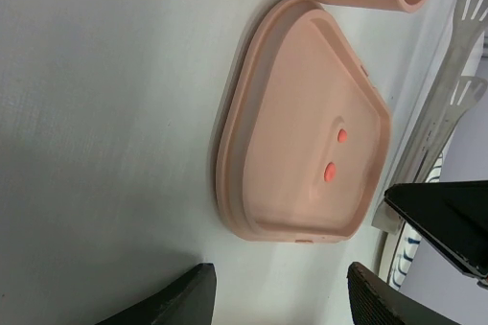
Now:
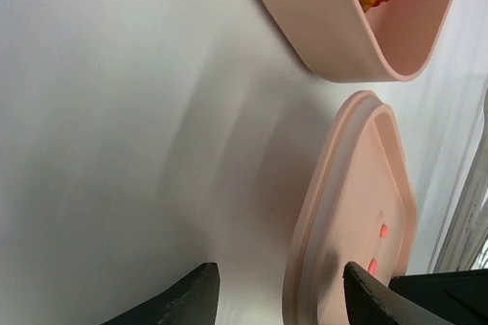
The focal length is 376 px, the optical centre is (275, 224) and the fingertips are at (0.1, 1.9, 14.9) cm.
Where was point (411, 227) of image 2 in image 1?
[386, 134]
